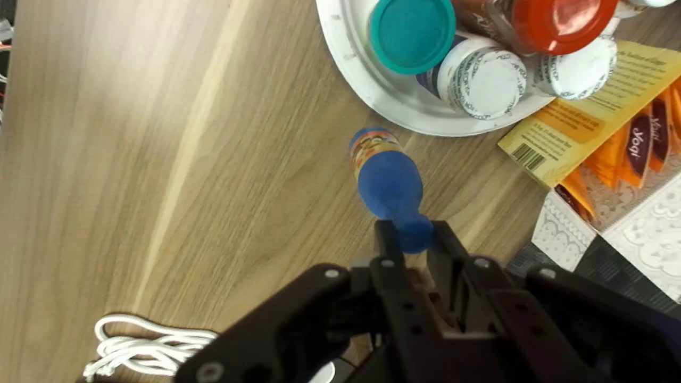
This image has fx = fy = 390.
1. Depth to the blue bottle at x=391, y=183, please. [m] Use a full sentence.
From the viewpoint of this photo, the blue bottle at x=391, y=183 is 0.191 metres away.
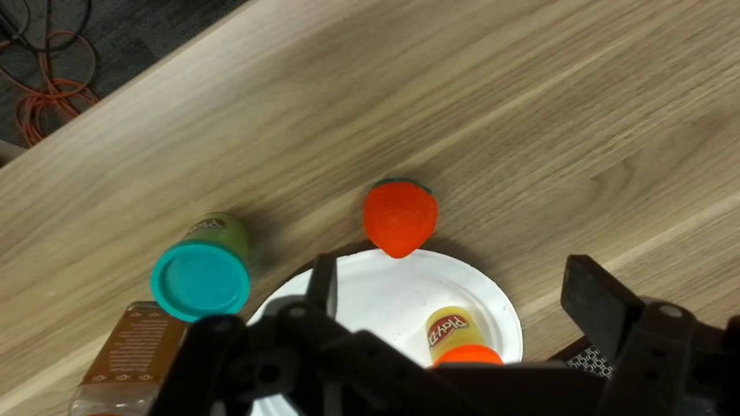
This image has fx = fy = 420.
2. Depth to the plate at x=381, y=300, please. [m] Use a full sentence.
From the viewpoint of this photo, the plate at x=381, y=300 is 0.314 metres away.
